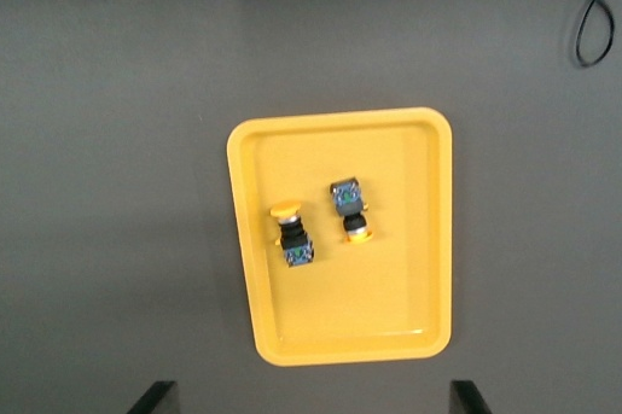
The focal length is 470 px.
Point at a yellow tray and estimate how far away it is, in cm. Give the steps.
Location: (372, 301)
Endpoints: (240, 244), (450, 230)
Size in the image = √((450 − 240)² + (244 − 230)²) = 210 px
True size ≈ 26.5 cm
Distance from the camera = focal length × true size / size in the image = 470 × 26.5 / 210 = 59.3 cm
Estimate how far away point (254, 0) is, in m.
0.53
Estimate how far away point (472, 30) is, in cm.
53.8
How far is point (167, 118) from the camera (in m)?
0.57
